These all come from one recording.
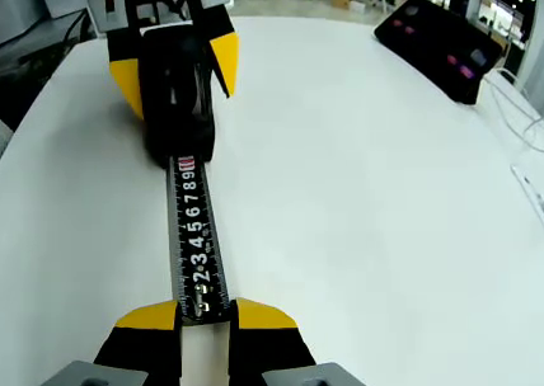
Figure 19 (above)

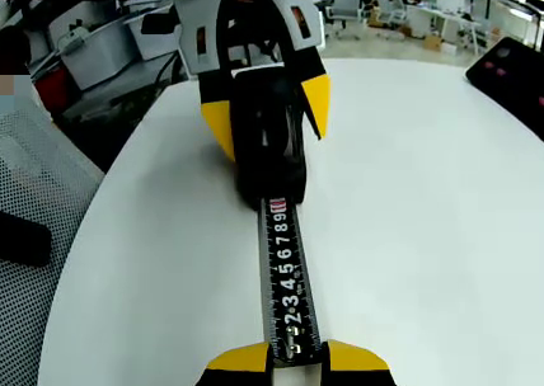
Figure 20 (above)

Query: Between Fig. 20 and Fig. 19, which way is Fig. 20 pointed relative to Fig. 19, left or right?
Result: left
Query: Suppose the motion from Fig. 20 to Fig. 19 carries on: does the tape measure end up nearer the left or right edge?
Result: left
